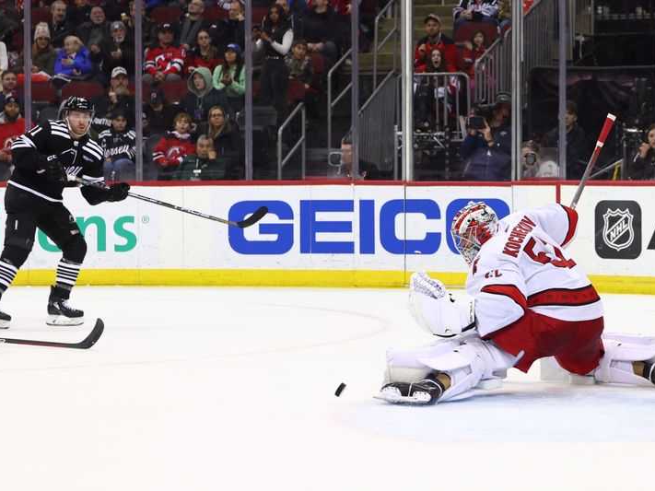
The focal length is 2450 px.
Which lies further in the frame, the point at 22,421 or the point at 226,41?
the point at 226,41

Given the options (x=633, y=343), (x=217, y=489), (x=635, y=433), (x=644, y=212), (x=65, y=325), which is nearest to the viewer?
(x=217, y=489)

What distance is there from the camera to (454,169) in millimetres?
18797

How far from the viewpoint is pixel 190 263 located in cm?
1927

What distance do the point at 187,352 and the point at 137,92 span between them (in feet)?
28.1

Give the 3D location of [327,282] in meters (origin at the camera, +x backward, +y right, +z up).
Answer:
(-18.92, 0.00, -0.28)

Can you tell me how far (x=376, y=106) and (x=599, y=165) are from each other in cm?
186

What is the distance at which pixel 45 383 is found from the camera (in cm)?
947

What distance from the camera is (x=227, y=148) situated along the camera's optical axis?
19.5 metres

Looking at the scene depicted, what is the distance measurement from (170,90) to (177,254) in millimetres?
1617

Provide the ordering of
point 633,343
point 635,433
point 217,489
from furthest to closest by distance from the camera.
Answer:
point 633,343, point 635,433, point 217,489

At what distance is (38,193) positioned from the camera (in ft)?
43.6

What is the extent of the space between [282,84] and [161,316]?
537cm

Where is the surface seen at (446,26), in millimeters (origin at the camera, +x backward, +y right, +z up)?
(-20735, 1006, 1856)

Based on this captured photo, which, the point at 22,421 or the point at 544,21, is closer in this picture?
the point at 22,421

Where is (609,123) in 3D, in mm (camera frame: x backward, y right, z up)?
(-10461, 1204, 519)

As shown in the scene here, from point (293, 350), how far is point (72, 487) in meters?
5.63

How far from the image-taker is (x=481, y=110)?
758 inches

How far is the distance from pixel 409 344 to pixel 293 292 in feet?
19.0

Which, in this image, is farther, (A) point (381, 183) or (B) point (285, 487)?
(A) point (381, 183)

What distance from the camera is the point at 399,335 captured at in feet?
42.8

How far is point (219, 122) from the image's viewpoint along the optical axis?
64.3 ft

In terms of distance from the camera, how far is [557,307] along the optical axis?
8.43 m
